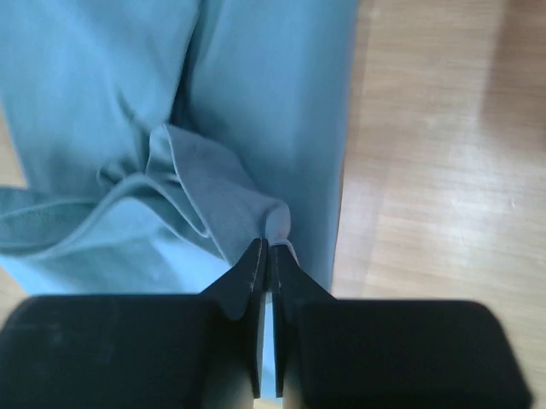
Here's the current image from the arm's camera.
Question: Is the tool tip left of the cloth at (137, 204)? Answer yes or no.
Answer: No.

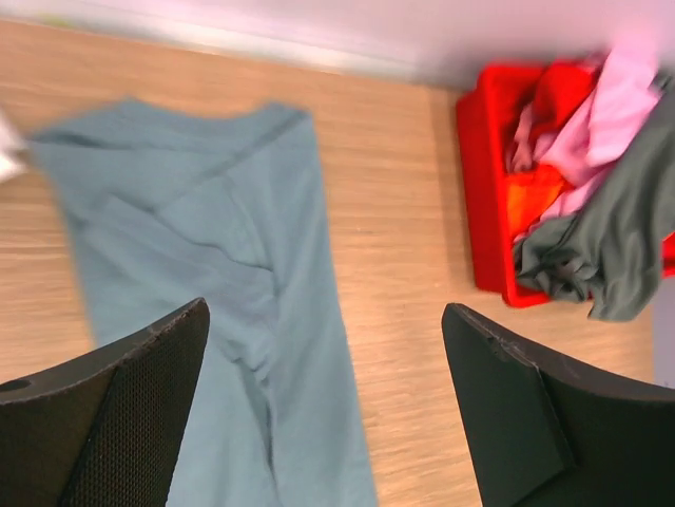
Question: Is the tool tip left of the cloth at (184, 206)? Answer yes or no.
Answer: No.

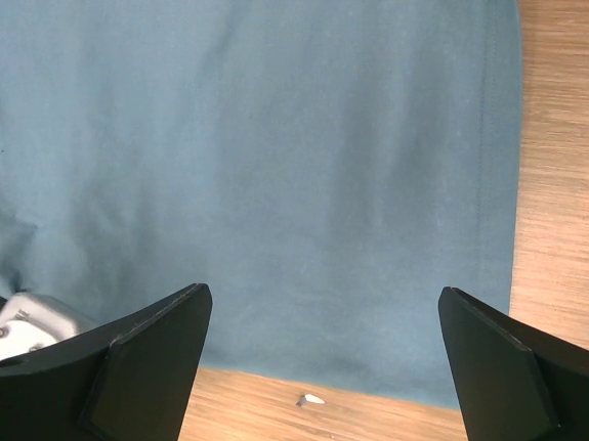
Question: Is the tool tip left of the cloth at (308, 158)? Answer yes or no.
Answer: No.

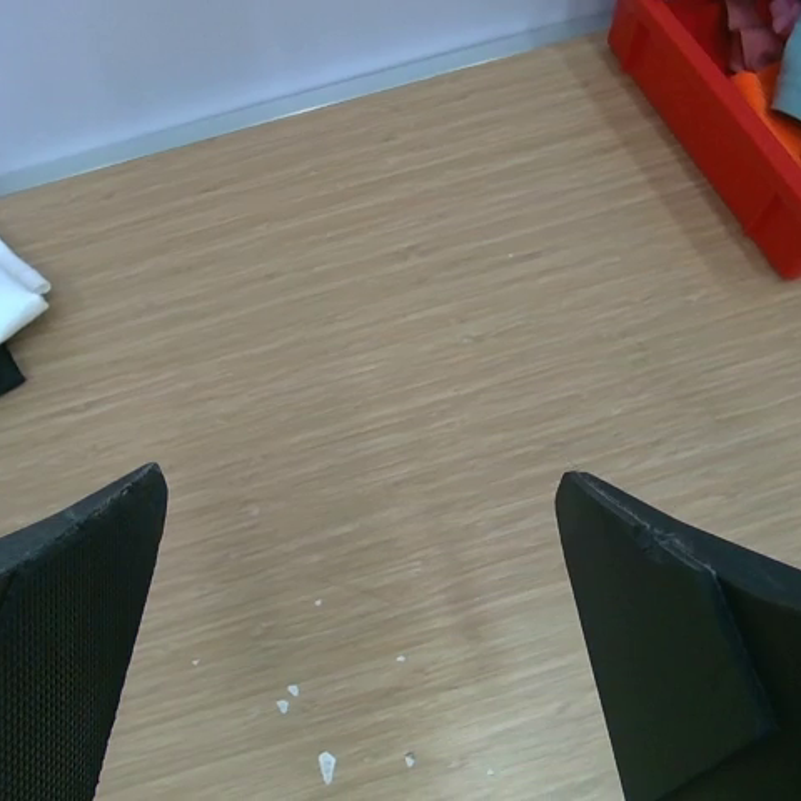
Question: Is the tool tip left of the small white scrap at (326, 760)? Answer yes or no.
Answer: No.

